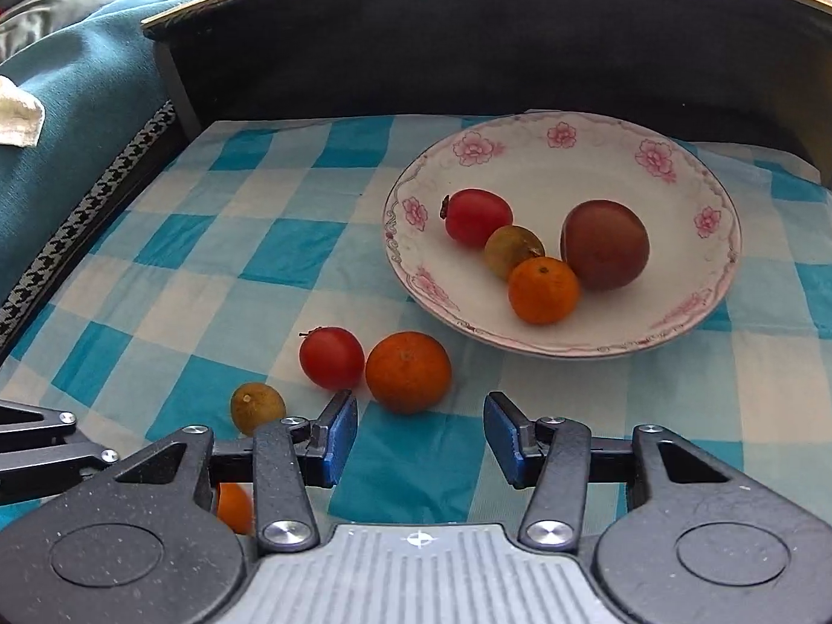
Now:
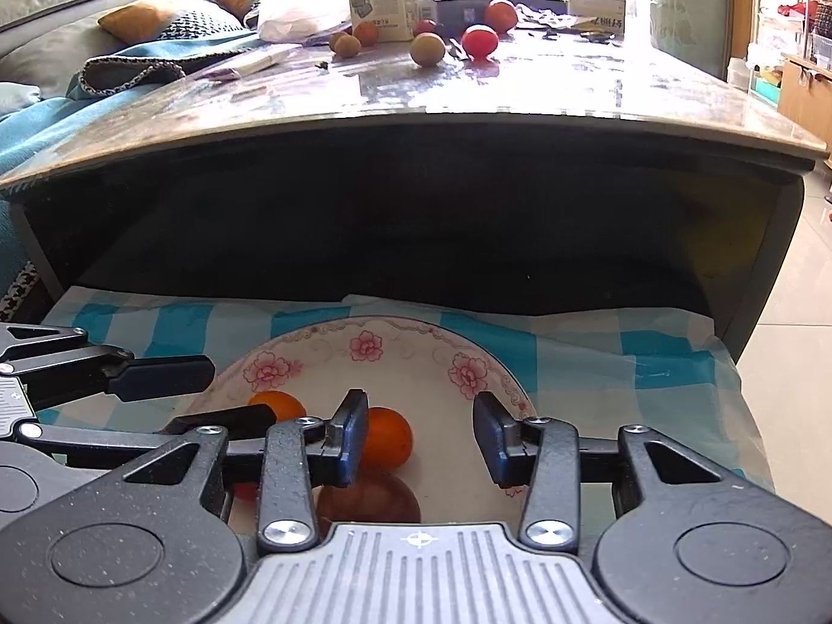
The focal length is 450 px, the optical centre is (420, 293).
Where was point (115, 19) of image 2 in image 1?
out of view
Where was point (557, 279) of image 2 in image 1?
[706, 109]
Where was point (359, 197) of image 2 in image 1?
[557, 17]
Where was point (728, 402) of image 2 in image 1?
out of view
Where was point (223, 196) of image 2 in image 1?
[428, 10]
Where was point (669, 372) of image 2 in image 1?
[795, 190]
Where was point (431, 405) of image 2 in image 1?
[623, 180]
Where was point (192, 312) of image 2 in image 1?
[370, 123]
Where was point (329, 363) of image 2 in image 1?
[528, 148]
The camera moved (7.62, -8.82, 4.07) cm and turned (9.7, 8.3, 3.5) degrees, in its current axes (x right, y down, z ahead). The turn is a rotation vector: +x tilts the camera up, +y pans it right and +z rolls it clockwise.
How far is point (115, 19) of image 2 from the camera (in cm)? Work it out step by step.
Match in image 1: out of view, so can't triangulate
Depth ≈ 88.2 cm
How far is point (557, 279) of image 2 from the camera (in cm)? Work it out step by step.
Match in image 1: (706, 109)
Lens distortion: too large to triangulate
Depth ≈ 26.1 cm
